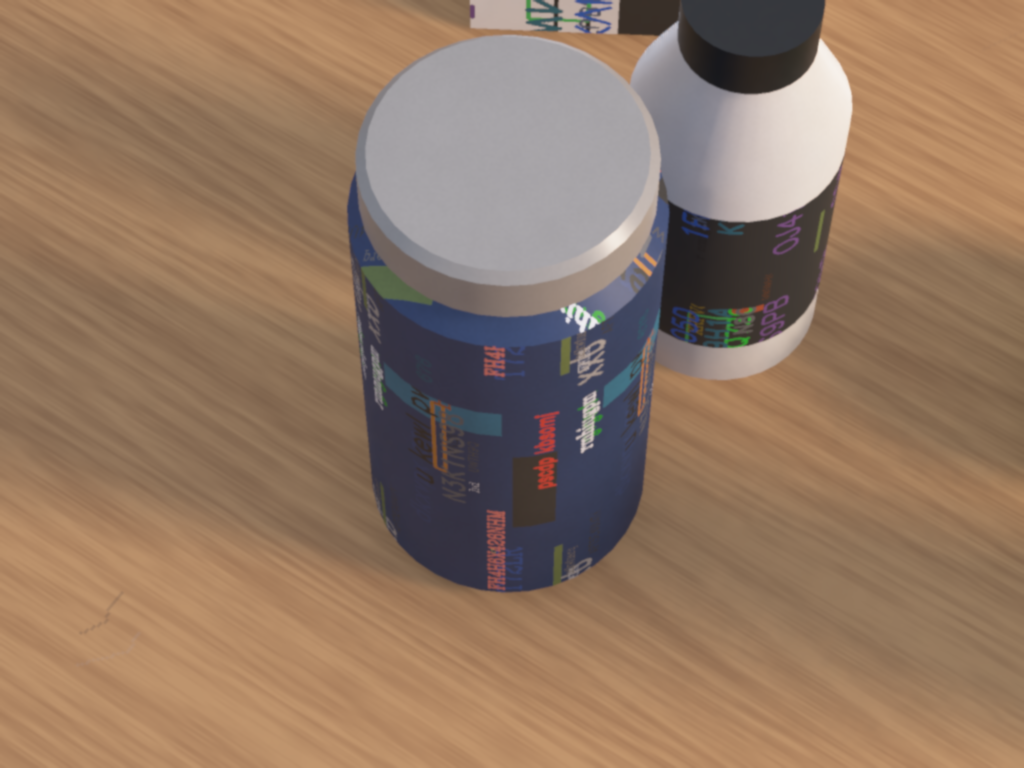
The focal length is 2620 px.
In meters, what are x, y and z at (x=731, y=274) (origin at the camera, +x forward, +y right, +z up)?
(0.590, 0.049, 0.025)

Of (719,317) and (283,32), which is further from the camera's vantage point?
(283,32)

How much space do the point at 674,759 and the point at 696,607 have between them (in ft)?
0.12

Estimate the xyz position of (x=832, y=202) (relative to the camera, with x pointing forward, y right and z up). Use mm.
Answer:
(590, 72, 41)

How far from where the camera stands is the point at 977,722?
587mm

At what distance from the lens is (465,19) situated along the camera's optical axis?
2.251ft

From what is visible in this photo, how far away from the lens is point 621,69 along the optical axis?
26.69 inches

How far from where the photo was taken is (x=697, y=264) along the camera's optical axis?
589mm

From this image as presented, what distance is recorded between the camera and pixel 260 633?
1.960 feet

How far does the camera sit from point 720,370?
627 mm

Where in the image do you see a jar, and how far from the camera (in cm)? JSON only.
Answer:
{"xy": [507, 307], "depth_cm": 49.5}

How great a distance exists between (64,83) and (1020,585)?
27.3cm

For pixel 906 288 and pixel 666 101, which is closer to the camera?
pixel 666 101

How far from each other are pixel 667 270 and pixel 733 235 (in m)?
0.03

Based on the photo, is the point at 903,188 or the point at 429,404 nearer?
the point at 429,404

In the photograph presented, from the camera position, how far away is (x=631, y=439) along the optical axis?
0.56m

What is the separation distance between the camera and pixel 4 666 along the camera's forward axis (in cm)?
59.3

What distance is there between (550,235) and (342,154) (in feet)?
0.60
